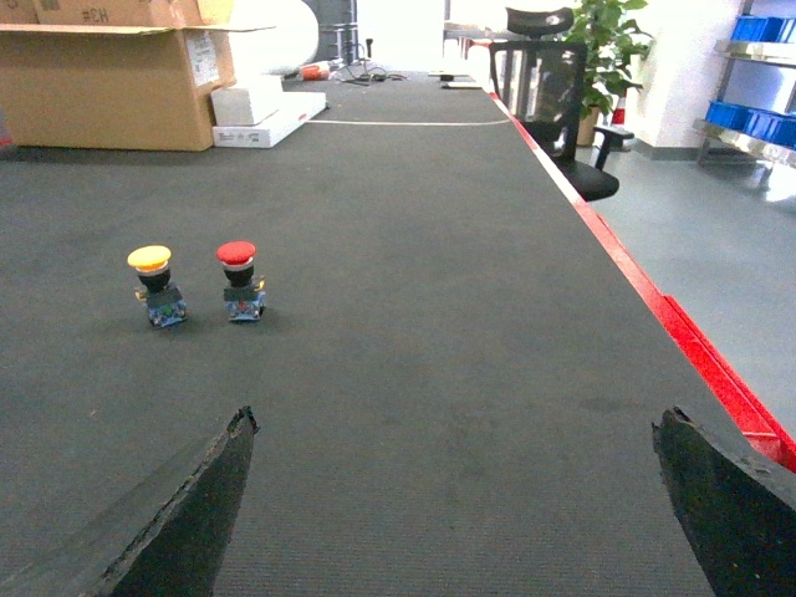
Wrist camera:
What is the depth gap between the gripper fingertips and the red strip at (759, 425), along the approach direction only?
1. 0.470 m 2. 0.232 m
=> 2
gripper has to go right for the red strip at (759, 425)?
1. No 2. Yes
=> 2
